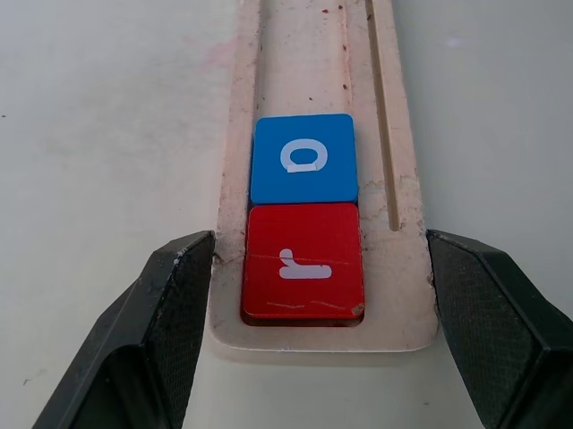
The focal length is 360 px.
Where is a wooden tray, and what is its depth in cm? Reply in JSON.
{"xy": [313, 55], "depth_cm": 13.7}
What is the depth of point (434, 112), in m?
0.12
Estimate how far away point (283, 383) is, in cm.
9.3
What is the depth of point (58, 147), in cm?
13.2
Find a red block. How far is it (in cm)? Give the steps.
Pixel: (303, 270)
Edge pixels: (246, 261), (361, 261)
Apparent span = 361 - 246 = 115 px
Actual span ~ 3.1 cm
Depth = focal length * actual span / apparent span = 360 * 3.1 / 115 = 9.7 cm
